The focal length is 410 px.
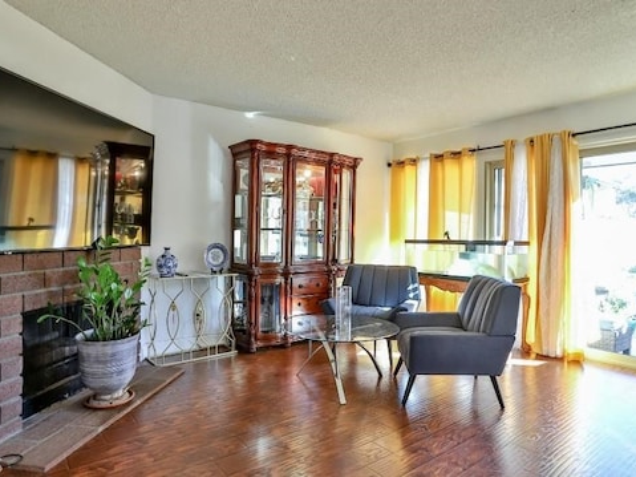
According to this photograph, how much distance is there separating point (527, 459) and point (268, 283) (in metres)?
2.60

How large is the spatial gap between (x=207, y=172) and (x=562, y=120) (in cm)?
349

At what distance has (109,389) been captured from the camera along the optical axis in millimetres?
2582

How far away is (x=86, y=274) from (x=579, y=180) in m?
4.17

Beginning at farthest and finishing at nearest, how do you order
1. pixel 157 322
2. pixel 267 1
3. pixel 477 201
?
pixel 477 201, pixel 157 322, pixel 267 1

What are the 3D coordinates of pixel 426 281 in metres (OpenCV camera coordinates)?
(1.20, 0.47, 4.51)

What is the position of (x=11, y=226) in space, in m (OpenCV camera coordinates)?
(-1.63, -0.06, 2.16)

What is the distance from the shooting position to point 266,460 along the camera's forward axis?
2.07m

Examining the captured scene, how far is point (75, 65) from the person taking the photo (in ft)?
9.15

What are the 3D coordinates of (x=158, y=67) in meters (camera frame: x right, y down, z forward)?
(-1.22, -1.31, 3.11)

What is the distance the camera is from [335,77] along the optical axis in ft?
10.8

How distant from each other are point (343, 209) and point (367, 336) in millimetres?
2077

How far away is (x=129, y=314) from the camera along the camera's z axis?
3009 millimetres

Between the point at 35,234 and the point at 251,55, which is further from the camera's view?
the point at 251,55

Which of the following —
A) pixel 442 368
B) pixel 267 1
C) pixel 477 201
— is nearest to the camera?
pixel 267 1

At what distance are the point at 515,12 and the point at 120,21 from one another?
7.54 feet

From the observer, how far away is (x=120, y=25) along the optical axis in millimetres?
2490

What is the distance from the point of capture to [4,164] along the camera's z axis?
6.94 feet

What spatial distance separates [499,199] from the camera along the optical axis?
14.9 feet

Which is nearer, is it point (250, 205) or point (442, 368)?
point (442, 368)

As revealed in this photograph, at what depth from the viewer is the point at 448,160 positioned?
483 cm

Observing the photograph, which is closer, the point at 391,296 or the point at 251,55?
the point at 251,55

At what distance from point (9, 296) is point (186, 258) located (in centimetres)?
177
